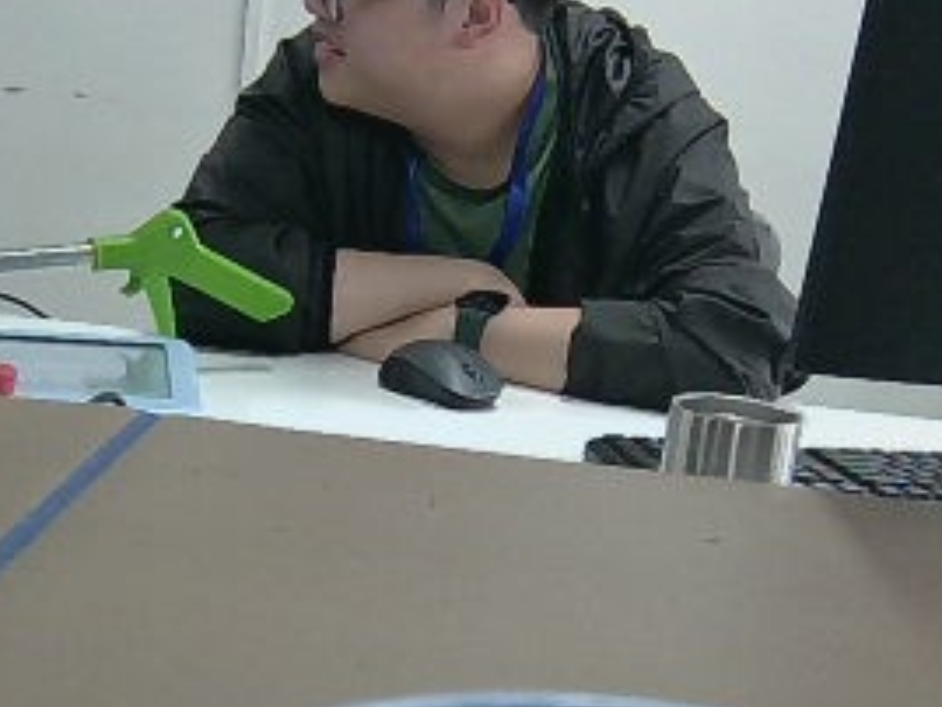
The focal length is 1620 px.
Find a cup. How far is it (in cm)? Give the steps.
Location: (723, 435)
Opposite edges: (667, 429), (796, 443)
Size in the image = sqrt((796 - 667)^2 + (443 - 429)^2) = 130 px
Real size ≈ 5.5 cm
Depth = focal length * real size / size in the image = 1620 * 5.5 / 130 = 68.5 cm
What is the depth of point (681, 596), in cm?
52.1
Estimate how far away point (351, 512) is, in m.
0.57
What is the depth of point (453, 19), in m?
1.19
